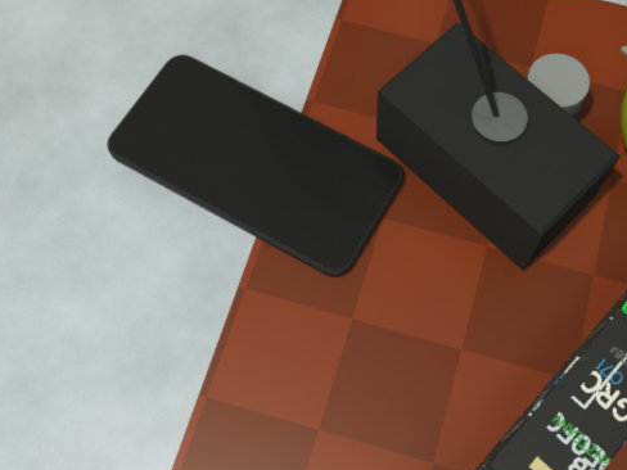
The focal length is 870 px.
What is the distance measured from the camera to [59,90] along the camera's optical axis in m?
0.521

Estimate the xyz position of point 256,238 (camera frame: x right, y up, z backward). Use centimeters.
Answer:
(-3.1, -0.2, -48.2)

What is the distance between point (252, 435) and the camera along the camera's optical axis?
445mm

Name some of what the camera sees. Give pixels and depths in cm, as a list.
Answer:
- box (626, 364): 35.7 cm
- phone (257, 165): 48.8 cm

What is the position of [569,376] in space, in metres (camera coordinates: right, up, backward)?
(0.106, -0.059, -0.357)

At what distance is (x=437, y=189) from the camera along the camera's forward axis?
47.8cm

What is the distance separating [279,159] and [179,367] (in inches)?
4.91

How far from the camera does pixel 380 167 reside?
1.588 feet

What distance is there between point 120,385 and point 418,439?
154mm

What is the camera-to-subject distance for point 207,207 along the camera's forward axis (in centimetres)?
48.2

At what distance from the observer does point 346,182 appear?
0.482 meters

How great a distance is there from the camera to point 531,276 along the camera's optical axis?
1.528ft

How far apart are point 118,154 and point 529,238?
0.232 meters

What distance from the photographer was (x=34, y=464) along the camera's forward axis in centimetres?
44.7
